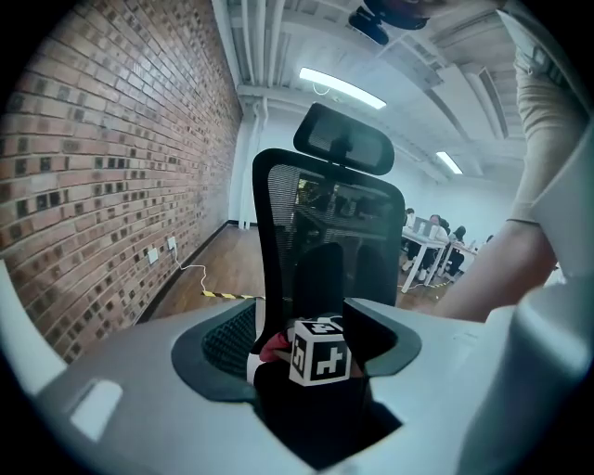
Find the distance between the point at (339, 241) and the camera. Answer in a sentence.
The distance between the lens and the point at (339, 241) is 0.37 m.
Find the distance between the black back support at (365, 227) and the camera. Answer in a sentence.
The distance between the lens and the black back support at (365, 227) is 0.40 m.
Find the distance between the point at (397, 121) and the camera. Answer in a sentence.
The distance between the lens and the point at (397, 121) is 2.16 m.
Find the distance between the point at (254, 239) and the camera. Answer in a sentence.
The distance between the lens and the point at (254, 239) is 2.36 m.
